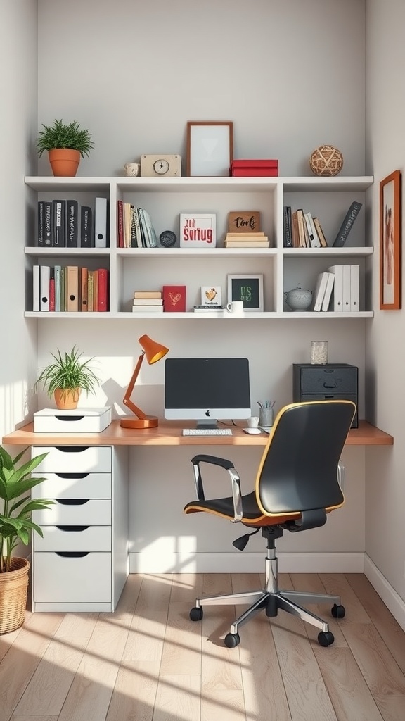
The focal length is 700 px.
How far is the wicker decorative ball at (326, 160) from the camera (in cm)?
362.1
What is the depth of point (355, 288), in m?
3.648
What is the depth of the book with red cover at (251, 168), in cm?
360.0
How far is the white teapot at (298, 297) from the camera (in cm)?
368.0
